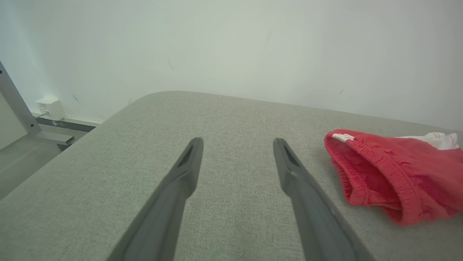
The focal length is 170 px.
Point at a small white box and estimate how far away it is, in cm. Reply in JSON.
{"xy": [50, 107], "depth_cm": 73.8}
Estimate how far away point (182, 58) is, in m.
0.580
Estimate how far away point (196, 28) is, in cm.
52.9
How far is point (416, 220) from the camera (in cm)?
16.2
